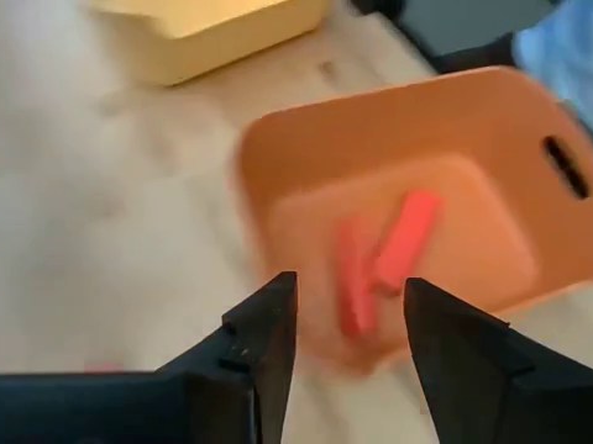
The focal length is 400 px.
Now find how far the orange tray located at (445, 196) is from point (247, 354). A rough figure will do.
=> Roughly 26 cm
I'd like to know how much farther the orange tray located at (445, 196) is than point (247, 354) from where the camera is. A rough figure will do.
=> Roughly 23 cm
Estimate the distance from the camera to point (434, 167). A rough figure will do.
=> Roughly 30 cm
How far is point (582, 170) from where the picture was taken? A rough figure will do.
=> Roughly 23 cm
